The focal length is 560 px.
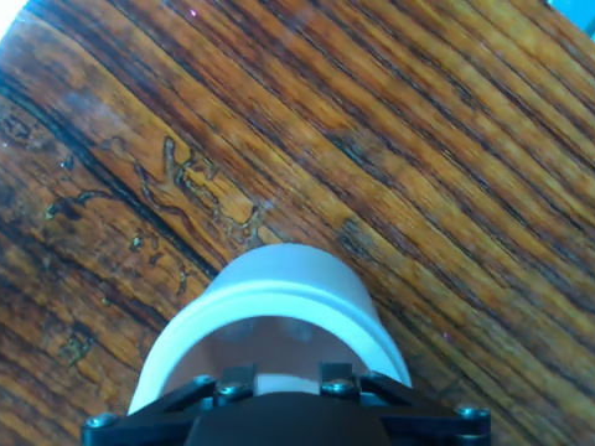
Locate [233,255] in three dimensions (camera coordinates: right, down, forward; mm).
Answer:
(-46, 24, 401)

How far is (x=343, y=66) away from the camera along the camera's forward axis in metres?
0.379

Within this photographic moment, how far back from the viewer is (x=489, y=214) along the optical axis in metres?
0.390

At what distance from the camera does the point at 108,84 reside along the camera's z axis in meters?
0.387

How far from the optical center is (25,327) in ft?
1.363

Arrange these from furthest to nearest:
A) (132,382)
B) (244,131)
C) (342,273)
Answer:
(132,382) → (244,131) → (342,273)

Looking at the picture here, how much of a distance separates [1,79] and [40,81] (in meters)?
0.027

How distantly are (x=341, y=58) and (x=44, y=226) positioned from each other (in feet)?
0.792

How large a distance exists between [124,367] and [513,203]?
0.998 feet

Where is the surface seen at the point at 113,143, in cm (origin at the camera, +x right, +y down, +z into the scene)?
(-12.9, -5.6, 39.3)

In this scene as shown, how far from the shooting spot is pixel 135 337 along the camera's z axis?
413mm

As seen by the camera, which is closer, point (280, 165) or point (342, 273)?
point (342, 273)

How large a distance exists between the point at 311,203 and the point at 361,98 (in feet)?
0.262

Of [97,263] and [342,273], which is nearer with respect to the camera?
[342,273]

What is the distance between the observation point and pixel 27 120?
15.46 inches

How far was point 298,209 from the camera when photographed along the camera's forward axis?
1.295 ft

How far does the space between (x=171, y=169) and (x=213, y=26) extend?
0.101m

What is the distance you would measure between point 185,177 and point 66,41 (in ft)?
0.400

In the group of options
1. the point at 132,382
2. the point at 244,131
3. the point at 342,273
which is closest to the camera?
the point at 342,273

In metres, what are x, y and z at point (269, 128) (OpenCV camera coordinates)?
(-0.019, -0.066, 0.387)

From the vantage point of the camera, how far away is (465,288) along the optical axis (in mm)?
399

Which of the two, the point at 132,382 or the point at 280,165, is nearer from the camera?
the point at 280,165

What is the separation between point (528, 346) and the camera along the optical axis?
15.87 inches
